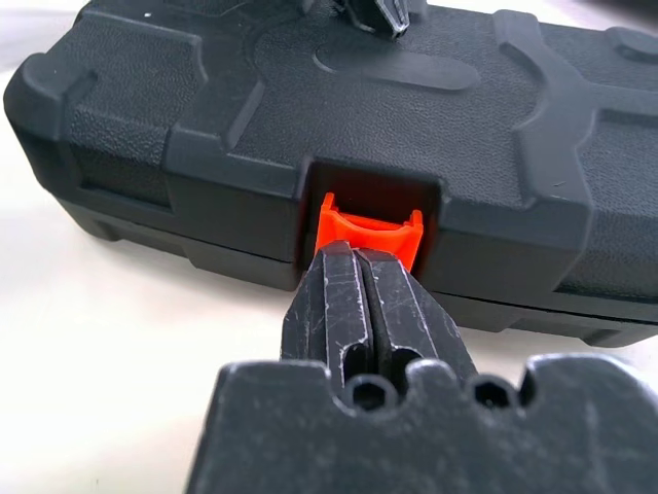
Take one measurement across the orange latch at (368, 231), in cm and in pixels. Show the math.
Physical size: about 2.7 cm
Opposite edges: (319, 223), (421, 240)
Size in pixels = sqrt((421 - 319)^2 + (240 - 223)^2) = 103 px
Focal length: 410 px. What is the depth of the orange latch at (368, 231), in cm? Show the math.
Distance from the camera = focal length * physical size / size in pixels = 410 * 2.7 / 103 = 10.7 cm
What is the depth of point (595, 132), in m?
0.13
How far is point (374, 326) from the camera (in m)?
0.07
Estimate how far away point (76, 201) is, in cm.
13.2
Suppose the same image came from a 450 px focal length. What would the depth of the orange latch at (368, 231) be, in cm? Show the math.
Distance from the camera = focal length * physical size / size in pixels = 450 * 2.7 / 103 = 11.8 cm
